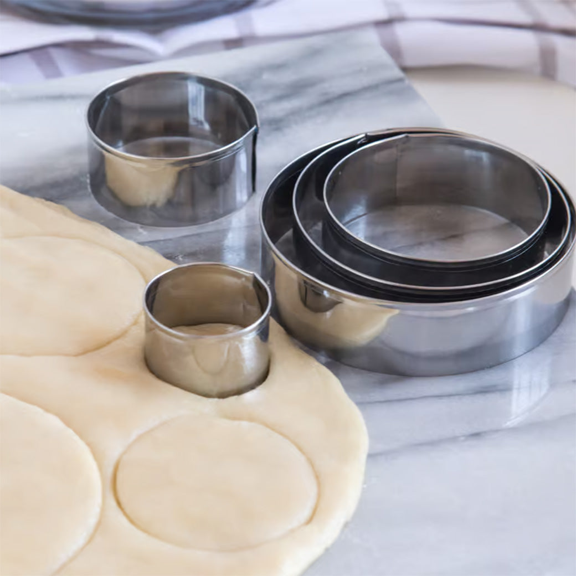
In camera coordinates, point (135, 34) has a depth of 58.8 cm.
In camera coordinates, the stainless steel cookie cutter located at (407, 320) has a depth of 40.5 cm.
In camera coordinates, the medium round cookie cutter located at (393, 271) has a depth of 43.3 cm.
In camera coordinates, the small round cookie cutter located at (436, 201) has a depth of 48.6 cm.
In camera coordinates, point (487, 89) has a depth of 59.0 cm.
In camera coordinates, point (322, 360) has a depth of 42.1 cm.
